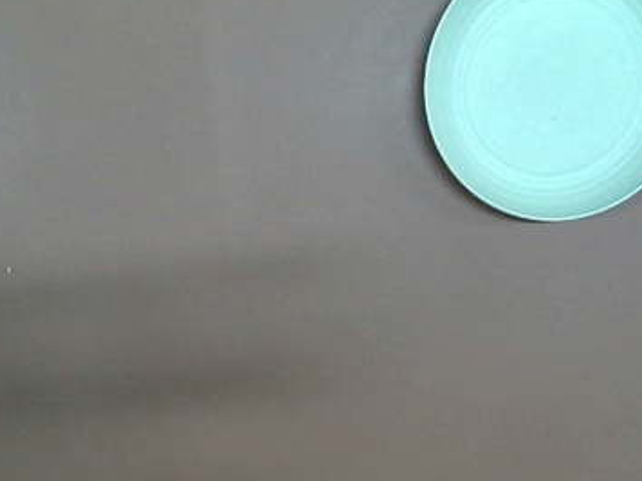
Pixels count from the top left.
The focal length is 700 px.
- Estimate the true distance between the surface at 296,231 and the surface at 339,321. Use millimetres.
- 91 millimetres.
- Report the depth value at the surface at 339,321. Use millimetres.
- 637 millimetres.
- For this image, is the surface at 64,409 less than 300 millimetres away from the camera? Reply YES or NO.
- NO.
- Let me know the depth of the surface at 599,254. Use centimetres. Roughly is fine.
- 62 centimetres.
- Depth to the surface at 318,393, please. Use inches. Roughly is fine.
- 25 inches.
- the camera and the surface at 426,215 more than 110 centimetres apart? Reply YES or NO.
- NO.
